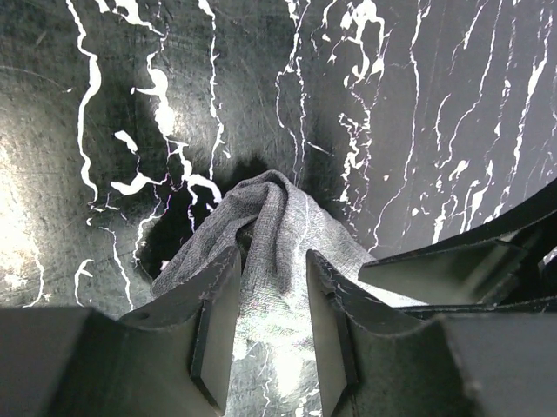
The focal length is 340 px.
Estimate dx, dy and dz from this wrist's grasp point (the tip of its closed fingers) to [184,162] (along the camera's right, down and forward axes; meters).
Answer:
(-0.045, -0.043, 0.017)

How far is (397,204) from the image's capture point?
0.25 metres

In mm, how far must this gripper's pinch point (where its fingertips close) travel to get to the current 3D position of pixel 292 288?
18

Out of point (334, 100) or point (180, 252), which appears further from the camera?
point (334, 100)

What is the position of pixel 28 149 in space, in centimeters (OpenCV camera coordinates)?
(-10.1, -2.5, 13.5)

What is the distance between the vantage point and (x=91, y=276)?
0.16 meters

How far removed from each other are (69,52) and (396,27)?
0.561 feet

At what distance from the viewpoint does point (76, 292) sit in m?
0.16

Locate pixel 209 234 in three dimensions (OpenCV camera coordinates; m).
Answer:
(-0.036, 0.011, 0.171)

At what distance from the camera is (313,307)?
127 mm

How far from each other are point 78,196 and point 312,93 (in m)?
0.13

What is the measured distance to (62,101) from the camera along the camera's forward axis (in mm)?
135

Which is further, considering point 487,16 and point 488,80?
point 488,80

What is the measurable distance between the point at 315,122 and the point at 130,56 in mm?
100

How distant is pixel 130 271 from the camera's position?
0.17 metres

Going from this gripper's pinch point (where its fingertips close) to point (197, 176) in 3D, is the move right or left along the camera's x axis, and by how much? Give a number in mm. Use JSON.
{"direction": "left", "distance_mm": 40}

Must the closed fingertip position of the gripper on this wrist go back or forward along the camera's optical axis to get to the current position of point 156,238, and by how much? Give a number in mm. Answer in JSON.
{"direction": "forward", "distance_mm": 24}

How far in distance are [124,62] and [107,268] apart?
3.79 inches

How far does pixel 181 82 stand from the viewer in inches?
6.03

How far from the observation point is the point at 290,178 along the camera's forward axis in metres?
0.20

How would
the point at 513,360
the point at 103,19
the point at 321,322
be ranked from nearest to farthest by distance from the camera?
the point at 513,360
the point at 321,322
the point at 103,19

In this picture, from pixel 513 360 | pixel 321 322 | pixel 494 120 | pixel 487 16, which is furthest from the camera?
pixel 494 120

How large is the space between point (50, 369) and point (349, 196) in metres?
0.21

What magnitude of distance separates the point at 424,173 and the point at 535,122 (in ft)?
0.47

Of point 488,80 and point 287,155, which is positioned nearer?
point 287,155

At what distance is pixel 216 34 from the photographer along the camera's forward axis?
153mm

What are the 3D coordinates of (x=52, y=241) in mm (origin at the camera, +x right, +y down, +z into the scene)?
(-102, 13, 150)
